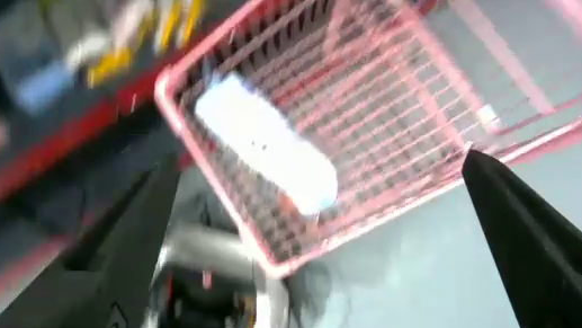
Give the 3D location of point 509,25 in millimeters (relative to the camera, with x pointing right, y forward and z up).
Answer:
(696, 1186, 442)

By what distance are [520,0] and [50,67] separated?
133.9cm

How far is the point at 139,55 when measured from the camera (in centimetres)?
74.7

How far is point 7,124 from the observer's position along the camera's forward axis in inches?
30.79

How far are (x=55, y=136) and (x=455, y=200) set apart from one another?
102.6cm

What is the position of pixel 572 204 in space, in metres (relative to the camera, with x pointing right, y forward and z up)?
(0.823, 1.071, -0.119)

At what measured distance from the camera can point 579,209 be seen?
1067mm

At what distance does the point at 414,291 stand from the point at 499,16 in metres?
0.907

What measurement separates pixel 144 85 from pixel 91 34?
0.144 m

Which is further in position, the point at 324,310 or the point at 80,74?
the point at 324,310

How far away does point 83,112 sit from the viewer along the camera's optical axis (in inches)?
30.49

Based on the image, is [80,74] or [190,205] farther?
[190,205]

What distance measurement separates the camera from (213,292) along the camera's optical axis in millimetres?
951

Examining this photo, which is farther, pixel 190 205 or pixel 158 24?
pixel 190 205

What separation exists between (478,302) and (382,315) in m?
0.274

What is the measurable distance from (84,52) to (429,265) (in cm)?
101.5

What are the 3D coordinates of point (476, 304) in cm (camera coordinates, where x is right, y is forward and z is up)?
(52.9, 103.6, -40.2)

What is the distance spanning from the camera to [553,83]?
45.53 inches

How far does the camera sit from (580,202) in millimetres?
1069

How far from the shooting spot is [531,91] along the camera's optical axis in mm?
1154

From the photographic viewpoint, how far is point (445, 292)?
1.054 m
